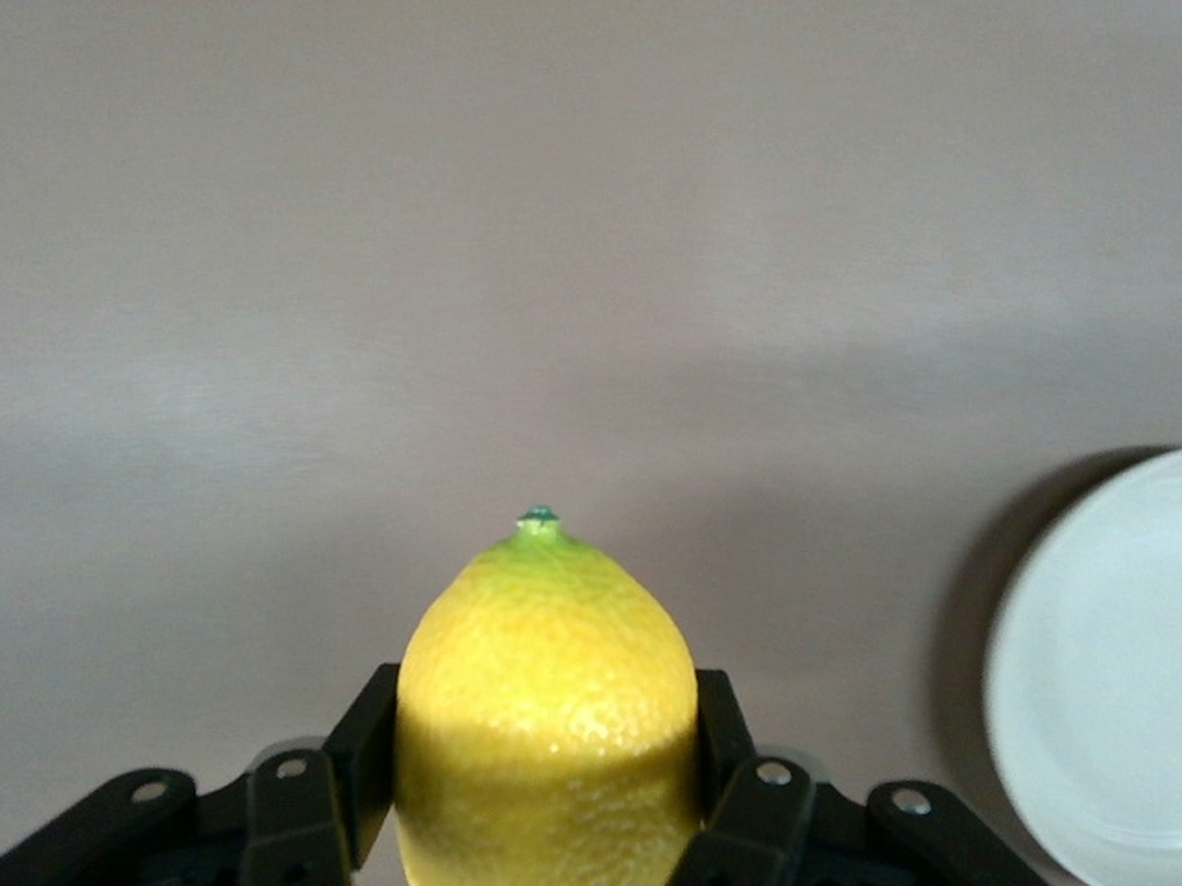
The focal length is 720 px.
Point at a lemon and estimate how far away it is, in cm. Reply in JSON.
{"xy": [547, 718], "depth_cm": 11.3}
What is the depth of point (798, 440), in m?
0.30
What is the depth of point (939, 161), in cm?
29.3
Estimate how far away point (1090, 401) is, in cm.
30.3
